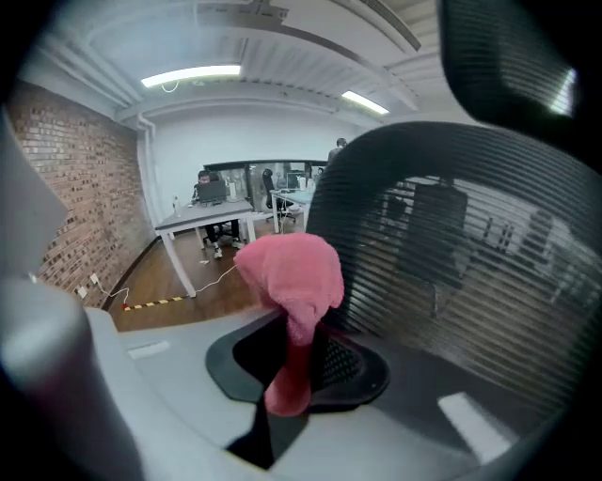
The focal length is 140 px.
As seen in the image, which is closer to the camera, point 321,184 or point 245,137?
point 321,184

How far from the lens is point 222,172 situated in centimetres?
260.9

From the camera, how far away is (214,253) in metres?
1.866

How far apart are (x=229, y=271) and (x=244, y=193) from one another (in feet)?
6.853

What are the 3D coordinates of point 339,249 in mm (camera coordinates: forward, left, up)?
(91, -25, -8)

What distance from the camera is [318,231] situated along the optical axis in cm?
10.5

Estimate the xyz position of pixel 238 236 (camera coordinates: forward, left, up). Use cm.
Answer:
(209.5, 97.5, 1.7)

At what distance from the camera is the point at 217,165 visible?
2.470m

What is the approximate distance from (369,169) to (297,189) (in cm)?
200.6

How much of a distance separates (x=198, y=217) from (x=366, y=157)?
3.786 feet

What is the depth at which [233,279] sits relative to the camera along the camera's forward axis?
4.567 feet

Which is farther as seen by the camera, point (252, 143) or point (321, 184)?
point (252, 143)

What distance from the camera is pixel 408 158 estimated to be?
64 millimetres

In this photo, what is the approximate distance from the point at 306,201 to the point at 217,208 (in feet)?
2.665

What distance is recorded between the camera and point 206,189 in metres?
1.457

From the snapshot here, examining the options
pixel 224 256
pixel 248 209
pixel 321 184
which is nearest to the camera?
pixel 321 184

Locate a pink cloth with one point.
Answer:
(293, 271)

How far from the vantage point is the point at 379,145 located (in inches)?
2.95
